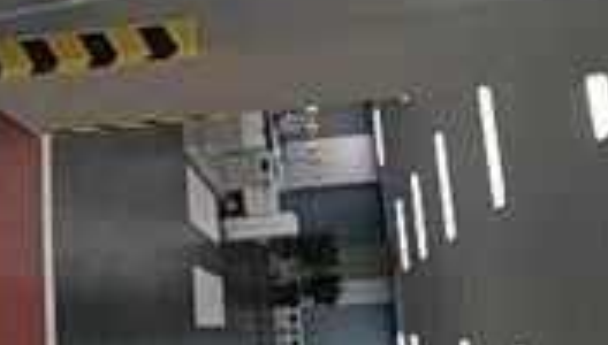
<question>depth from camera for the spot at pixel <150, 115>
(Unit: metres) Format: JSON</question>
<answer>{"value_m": 2.89}</answer>
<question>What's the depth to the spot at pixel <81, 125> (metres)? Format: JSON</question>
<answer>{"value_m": 2.90}</answer>
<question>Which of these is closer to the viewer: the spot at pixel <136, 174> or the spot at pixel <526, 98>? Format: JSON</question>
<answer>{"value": "spot at pixel <136, 174>"}</answer>
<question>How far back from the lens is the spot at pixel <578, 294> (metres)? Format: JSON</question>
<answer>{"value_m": 4.88}</answer>
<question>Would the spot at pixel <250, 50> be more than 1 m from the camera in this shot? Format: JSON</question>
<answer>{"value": true}</answer>
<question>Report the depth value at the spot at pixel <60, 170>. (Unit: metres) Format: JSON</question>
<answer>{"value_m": 3.33}</answer>
